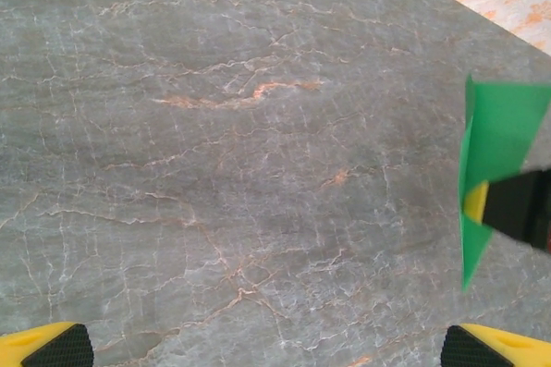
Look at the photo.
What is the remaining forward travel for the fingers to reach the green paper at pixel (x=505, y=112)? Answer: That'd be 25.0 cm.
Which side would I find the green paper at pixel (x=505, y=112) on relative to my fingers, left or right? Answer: From what I can see, right.
